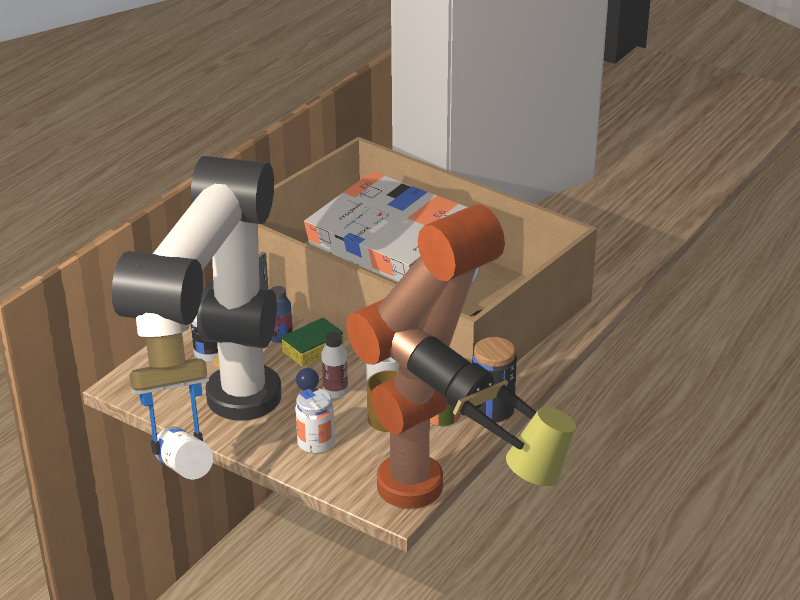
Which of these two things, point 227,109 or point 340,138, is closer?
point 340,138

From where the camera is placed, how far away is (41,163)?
5.214 metres

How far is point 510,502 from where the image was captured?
3.756m

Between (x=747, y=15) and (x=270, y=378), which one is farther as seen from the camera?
(x=747, y=15)

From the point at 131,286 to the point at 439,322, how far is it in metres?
0.482

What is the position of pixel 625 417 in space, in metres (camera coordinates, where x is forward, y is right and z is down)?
(4.033, 0.610, 0.318)

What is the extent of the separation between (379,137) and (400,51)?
637mm

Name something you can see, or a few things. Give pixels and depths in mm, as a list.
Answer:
- ball (307, 379): 2701 mm
- box (377, 224): 2854 mm

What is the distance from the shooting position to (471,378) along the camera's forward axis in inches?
85.16

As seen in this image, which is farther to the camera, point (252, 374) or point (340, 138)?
point (340, 138)

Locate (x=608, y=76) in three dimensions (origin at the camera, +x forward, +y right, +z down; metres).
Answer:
(3.796, 0.531, -0.569)

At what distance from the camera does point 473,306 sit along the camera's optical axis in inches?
115.93

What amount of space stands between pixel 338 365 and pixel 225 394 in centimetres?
20.8

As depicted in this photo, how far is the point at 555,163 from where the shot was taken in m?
3.264

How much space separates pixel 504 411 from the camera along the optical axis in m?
2.635

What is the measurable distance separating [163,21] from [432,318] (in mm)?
4302

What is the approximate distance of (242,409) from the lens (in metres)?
2.640

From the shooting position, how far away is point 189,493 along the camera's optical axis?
346.5 cm
